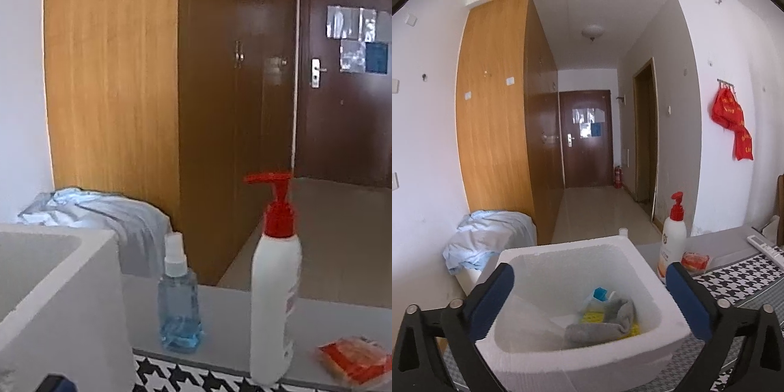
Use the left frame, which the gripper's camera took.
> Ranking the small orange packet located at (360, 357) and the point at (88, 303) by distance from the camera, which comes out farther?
Measured from the camera, the farther of the small orange packet located at (360, 357) and the point at (88, 303) is the small orange packet located at (360, 357).
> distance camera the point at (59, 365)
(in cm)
The point at (59, 365) lies at roughly 24 cm from the camera.
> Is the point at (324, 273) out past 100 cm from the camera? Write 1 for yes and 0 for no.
1
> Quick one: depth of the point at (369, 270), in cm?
Seen from the camera, the point at (369, 270) lies at a depth of 210 cm.
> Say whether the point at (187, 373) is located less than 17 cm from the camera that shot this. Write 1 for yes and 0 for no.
0
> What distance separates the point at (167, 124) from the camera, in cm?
Seen from the camera, the point at (167, 124) lies at a depth of 145 cm.
